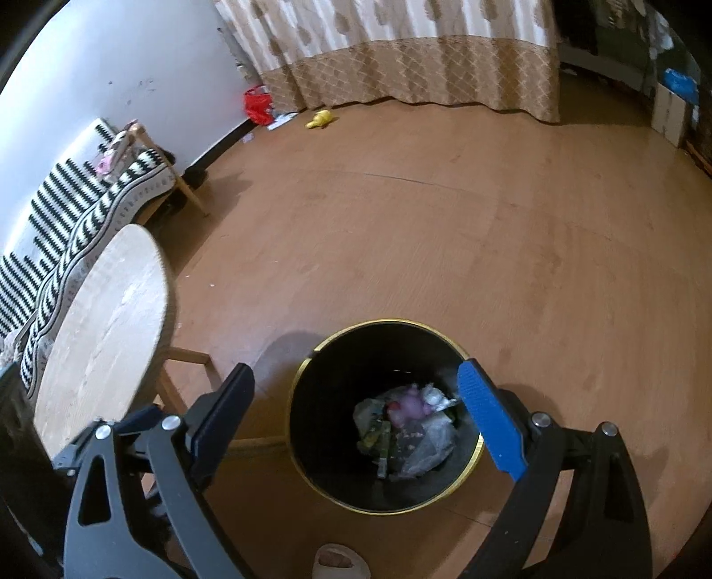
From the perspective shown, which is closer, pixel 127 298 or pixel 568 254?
pixel 127 298

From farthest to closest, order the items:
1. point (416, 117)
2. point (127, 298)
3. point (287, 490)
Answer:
1. point (416, 117)
2. point (287, 490)
3. point (127, 298)

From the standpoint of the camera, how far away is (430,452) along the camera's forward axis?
38.2 cm

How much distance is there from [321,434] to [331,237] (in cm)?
60.6

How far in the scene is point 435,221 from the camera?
2.474ft

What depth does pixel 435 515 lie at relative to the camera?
0.377 metres

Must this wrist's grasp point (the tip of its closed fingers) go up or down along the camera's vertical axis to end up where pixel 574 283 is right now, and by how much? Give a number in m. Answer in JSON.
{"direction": "up", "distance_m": 0.056}

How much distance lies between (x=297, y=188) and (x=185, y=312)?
0.671 meters

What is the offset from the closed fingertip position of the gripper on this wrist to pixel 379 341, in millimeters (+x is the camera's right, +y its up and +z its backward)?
(32, -36, -261)

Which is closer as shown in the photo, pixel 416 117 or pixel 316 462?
pixel 316 462

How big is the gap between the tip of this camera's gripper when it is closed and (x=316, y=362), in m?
0.241

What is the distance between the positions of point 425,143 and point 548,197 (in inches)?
21.88

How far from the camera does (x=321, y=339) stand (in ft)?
2.159

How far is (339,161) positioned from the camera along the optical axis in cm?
109.0

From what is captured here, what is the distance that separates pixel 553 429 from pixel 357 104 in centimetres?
187.0

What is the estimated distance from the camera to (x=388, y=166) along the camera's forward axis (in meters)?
0.965

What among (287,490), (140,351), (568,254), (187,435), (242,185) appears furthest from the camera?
(242,185)

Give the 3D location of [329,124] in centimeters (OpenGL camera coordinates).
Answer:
(-16.0, 98.0, -138.8)

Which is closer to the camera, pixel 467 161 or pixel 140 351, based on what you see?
pixel 140 351

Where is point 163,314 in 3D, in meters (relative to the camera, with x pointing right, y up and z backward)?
(-0.177, -0.021, -0.205)

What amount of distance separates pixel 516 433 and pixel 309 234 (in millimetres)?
868

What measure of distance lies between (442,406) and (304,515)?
1.286 ft

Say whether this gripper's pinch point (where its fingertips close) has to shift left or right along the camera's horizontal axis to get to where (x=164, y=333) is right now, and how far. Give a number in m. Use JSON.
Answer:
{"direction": "left", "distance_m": 0.174}

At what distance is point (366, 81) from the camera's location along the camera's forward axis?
4.173ft

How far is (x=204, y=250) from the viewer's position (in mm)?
1052

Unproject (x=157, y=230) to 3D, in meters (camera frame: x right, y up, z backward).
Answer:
(-1.289, 0.391, -1.395)

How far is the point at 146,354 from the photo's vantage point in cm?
18.4
